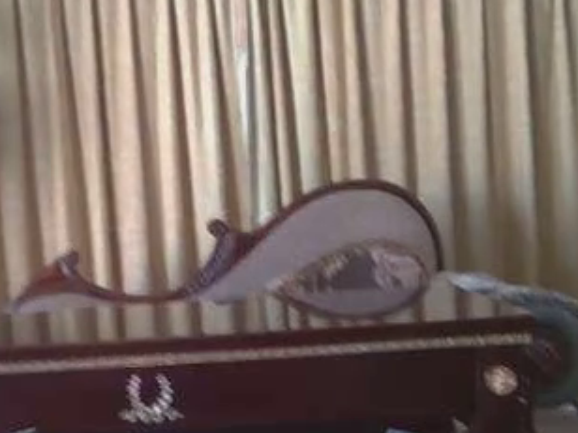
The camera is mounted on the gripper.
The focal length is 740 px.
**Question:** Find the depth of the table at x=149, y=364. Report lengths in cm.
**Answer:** 112.9

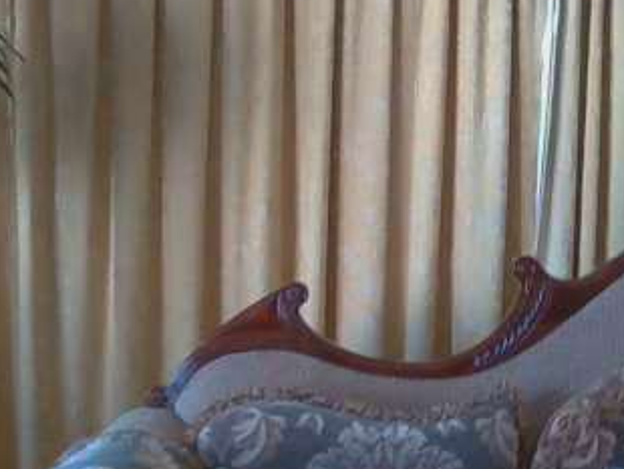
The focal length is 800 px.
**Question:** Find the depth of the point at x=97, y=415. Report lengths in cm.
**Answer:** 247.6

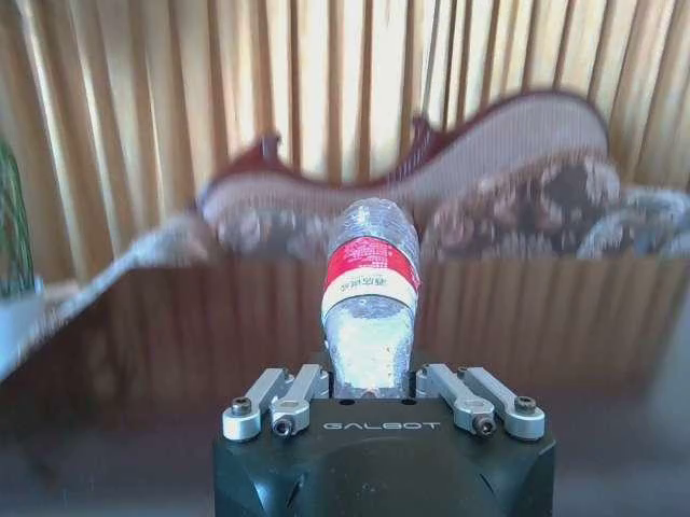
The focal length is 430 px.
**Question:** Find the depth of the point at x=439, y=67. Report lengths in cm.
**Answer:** 204.4

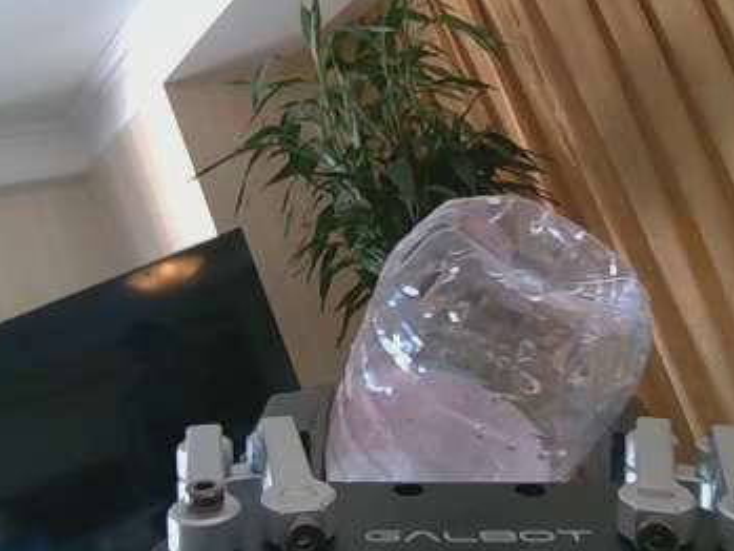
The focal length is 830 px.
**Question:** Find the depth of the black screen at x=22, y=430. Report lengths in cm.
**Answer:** 238.9

